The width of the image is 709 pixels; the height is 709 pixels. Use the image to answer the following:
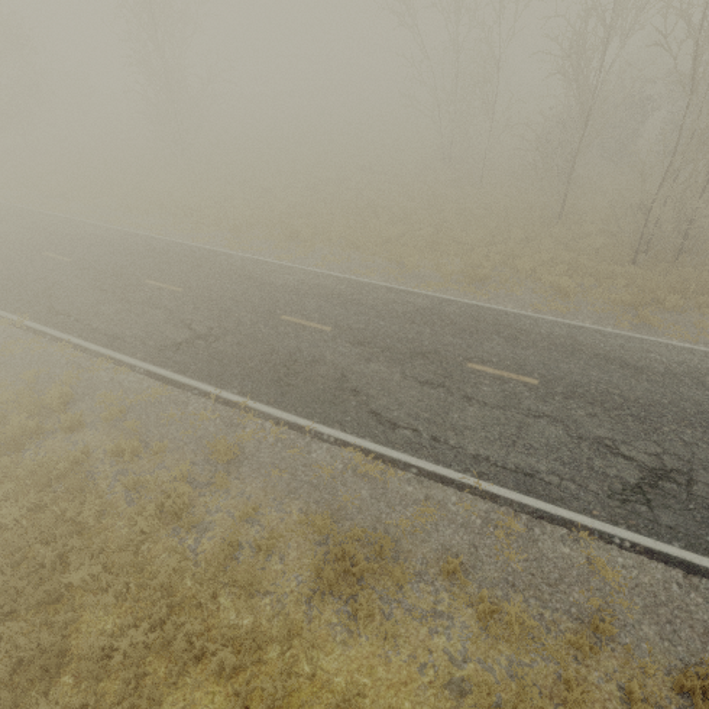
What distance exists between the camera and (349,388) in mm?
11608

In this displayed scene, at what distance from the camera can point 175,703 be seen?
6.50 m

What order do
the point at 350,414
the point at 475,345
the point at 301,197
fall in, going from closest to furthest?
the point at 350,414 < the point at 475,345 < the point at 301,197

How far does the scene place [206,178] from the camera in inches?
1108

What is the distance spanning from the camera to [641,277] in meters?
16.6

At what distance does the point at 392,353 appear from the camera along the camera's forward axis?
12.7m

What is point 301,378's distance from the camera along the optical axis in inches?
471

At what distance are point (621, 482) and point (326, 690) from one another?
21.8 ft

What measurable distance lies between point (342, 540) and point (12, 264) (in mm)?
17625

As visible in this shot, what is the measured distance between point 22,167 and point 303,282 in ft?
89.1

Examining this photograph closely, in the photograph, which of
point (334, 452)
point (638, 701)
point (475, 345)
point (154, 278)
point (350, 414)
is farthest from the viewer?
point (154, 278)

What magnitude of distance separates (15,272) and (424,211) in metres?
17.5

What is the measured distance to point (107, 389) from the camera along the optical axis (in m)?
12.0

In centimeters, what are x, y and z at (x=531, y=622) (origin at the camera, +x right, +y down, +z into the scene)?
(262, 397, 693)

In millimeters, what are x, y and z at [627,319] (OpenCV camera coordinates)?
(8453, -1107, 14649)

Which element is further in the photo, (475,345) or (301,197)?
(301,197)

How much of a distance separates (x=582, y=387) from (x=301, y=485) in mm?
7254

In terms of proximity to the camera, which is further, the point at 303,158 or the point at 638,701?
the point at 303,158

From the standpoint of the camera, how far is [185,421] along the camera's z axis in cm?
1099

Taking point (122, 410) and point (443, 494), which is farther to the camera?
point (122, 410)

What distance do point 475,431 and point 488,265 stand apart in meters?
8.70

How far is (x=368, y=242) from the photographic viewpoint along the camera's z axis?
19992 mm

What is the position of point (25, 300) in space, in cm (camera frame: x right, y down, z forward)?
(-1129, -186, 1553)
